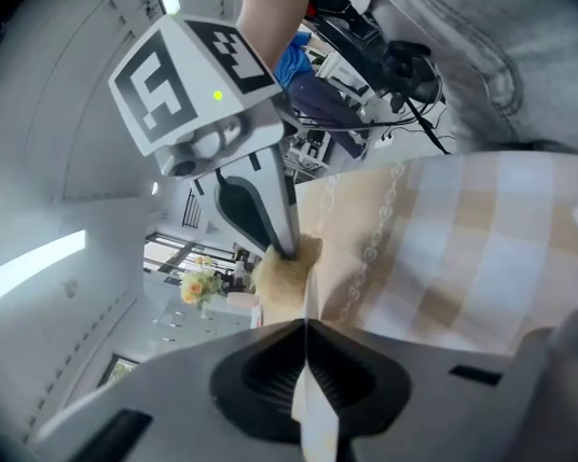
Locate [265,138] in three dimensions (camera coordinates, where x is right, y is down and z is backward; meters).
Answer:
(-0.015, -0.058, -0.096)

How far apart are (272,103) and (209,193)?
0.09 meters

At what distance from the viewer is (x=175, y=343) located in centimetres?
167.2

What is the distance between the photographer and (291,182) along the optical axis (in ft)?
0.41

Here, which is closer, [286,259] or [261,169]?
[261,169]

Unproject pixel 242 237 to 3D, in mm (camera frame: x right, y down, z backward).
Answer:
(-46, 6, -158)

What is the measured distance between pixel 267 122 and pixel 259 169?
0.03 m

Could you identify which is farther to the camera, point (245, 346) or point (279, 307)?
point (279, 307)

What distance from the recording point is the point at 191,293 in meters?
0.46

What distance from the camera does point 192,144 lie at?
3.75 inches

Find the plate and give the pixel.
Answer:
(313, 439)

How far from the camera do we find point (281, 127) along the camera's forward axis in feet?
0.29

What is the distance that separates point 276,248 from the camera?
149mm

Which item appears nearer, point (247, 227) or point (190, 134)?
point (190, 134)

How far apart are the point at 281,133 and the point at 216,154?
0.05m

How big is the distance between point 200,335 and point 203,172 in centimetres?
263.7

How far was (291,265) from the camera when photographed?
0.15 meters

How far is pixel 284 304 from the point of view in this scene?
13.2cm
